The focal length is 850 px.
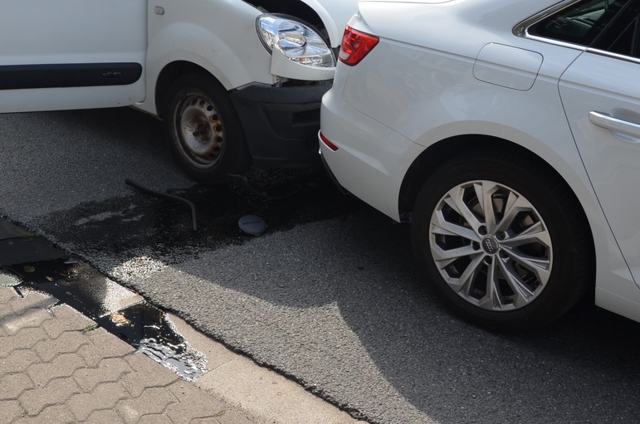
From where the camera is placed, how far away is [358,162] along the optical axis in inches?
156

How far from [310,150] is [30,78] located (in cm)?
171

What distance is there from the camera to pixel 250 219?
4700 mm

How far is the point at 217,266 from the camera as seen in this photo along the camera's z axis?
4168 millimetres

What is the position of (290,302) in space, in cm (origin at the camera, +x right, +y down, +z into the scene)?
(-13, 41, 389)

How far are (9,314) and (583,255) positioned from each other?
240 cm

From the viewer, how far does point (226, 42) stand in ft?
15.2

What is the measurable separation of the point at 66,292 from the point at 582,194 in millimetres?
2292

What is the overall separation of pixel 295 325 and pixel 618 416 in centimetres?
132

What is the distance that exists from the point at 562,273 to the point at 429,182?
0.68 m

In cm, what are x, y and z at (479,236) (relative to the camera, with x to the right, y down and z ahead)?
(66, 10, 357)

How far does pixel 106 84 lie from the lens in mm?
5053

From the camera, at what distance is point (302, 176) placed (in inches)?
213

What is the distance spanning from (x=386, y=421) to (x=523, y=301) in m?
0.81

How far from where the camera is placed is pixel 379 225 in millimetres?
4751

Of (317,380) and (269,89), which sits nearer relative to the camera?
(317,380)

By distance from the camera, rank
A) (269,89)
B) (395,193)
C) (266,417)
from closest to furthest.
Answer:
(266,417), (395,193), (269,89)

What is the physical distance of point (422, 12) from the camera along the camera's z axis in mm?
3788

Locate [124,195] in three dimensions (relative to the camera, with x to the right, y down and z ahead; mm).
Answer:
(-1145, -96, 4920)

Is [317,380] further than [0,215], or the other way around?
[0,215]

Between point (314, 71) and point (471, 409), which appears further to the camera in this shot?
point (314, 71)

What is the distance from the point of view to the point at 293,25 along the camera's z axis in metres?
4.59

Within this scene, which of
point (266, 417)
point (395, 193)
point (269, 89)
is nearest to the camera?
point (266, 417)
